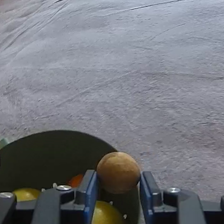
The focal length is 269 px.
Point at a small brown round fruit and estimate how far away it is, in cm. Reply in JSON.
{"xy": [119, 172], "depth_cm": 13.5}
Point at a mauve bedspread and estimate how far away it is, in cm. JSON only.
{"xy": [195, 52], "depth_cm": 44.5}
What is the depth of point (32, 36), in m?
0.723
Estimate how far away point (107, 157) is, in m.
0.141
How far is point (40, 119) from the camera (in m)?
0.429
